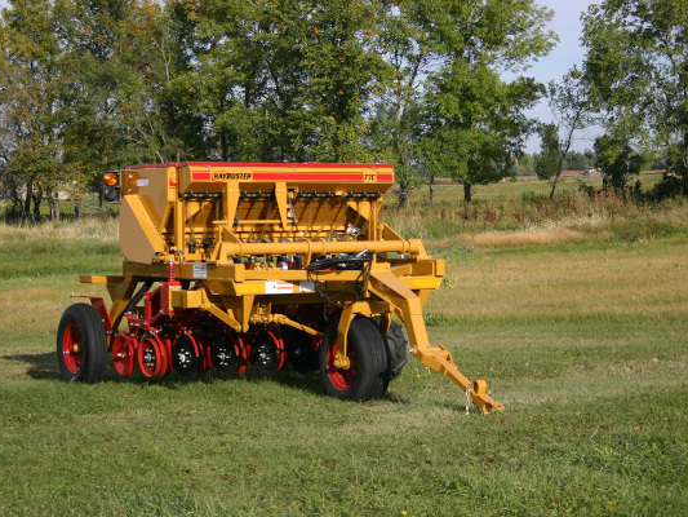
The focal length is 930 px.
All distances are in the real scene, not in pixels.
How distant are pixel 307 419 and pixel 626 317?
365 inches

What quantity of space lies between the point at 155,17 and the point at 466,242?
30.9 meters

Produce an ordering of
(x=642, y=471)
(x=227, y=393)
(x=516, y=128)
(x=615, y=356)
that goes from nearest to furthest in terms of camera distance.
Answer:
(x=642, y=471), (x=227, y=393), (x=615, y=356), (x=516, y=128)

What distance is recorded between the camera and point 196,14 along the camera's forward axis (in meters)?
53.1

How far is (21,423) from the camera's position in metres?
9.15

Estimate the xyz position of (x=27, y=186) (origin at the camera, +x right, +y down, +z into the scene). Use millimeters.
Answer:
(-18137, -4109, 53780)

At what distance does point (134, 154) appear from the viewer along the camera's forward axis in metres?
48.7

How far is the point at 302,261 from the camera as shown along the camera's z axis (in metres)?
10.4

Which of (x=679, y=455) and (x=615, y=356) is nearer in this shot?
(x=679, y=455)

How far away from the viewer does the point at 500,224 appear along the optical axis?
35245mm

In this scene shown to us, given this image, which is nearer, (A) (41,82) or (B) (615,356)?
(B) (615,356)

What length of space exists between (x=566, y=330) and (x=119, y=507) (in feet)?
36.1

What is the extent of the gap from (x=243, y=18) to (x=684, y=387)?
4223cm

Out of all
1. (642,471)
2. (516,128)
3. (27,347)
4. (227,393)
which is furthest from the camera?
(516,128)

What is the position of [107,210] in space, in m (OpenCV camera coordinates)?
(-13.47, -2.76, 53.41)

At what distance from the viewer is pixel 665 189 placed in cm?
4435

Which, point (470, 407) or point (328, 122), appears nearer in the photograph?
point (470, 407)

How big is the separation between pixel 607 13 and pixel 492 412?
131ft

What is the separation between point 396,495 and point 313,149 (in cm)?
3590

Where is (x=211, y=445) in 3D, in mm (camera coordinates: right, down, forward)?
(-1126, 1580, 7924)

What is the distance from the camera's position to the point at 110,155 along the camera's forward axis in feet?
171

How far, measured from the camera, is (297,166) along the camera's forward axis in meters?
11.3

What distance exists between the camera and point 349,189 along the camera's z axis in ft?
38.4
